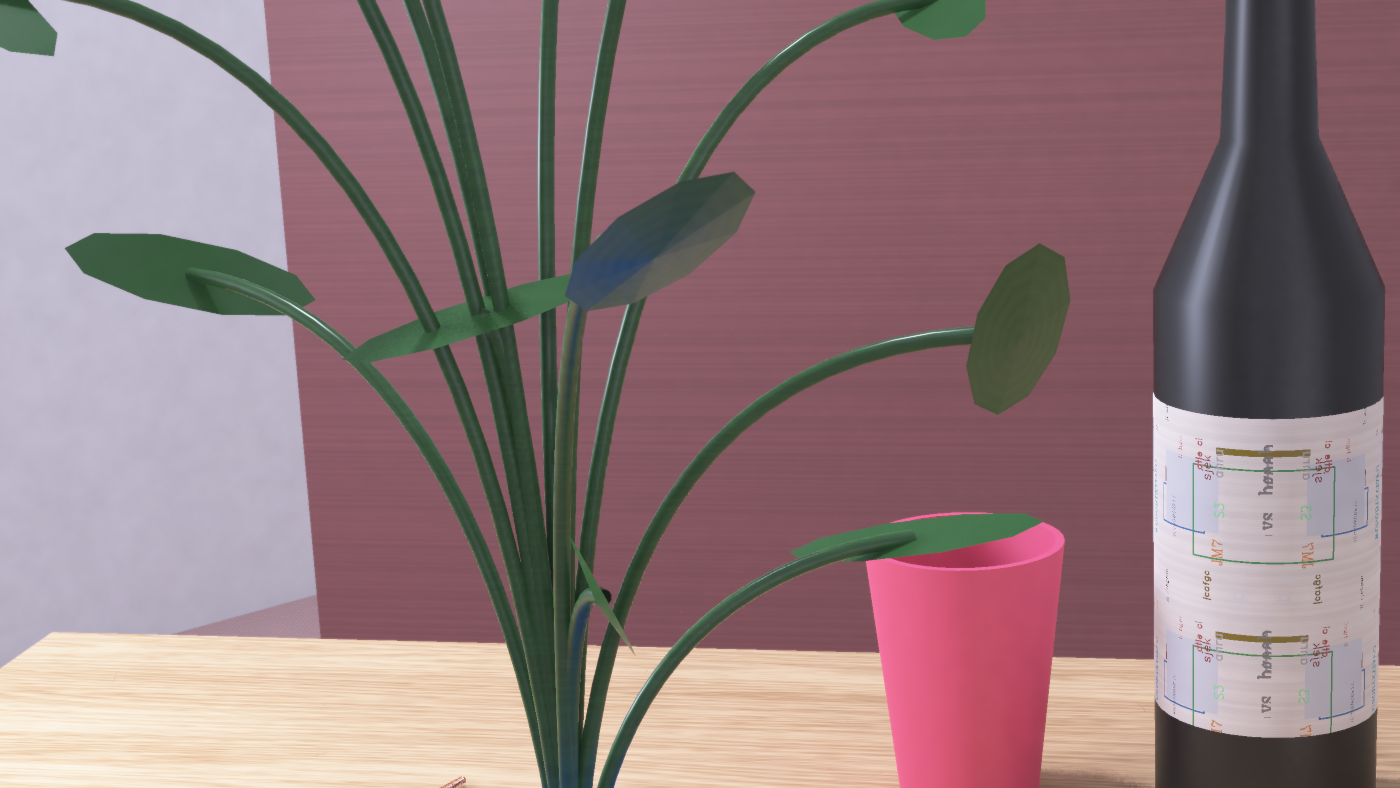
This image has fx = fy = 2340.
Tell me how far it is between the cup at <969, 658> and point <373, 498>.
67.6 centimetres
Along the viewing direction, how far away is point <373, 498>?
141.4 centimetres
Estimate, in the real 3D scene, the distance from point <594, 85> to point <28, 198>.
325.5 centimetres
